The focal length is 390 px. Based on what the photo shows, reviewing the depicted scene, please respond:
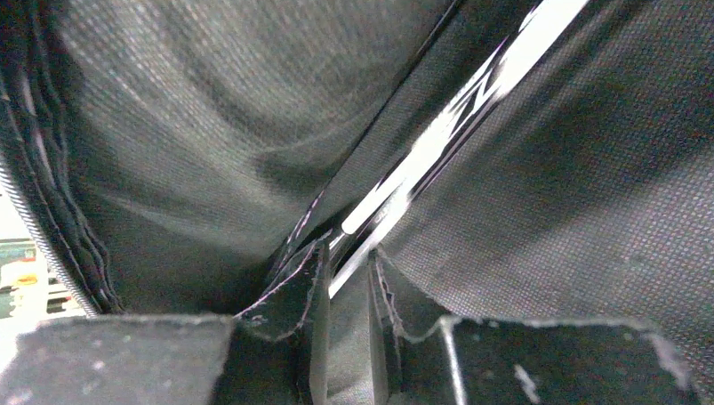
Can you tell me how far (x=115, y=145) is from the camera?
0.10 m

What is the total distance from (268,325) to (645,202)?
14.0 cm

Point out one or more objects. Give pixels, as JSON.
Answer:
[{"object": "racket shaft", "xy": [442, 137]}]

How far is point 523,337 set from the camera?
33 millimetres

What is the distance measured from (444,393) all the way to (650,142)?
14.2cm

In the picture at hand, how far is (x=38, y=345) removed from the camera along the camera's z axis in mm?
32

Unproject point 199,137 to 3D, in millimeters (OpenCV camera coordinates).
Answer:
(-43, -18, 105)

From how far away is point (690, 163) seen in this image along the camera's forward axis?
0.424 ft

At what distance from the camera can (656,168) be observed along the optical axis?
135 millimetres

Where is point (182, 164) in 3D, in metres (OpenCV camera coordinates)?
(-0.053, -0.012, 0.117)

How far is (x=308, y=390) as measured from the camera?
0.06 metres

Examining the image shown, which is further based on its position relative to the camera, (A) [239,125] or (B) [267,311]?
(A) [239,125]

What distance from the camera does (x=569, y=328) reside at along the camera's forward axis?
0.111 feet

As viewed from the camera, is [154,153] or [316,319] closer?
[316,319]

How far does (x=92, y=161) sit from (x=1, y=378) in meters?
0.09

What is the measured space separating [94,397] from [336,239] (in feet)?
0.45

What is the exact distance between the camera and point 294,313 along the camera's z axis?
79mm

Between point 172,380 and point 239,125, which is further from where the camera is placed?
point 239,125
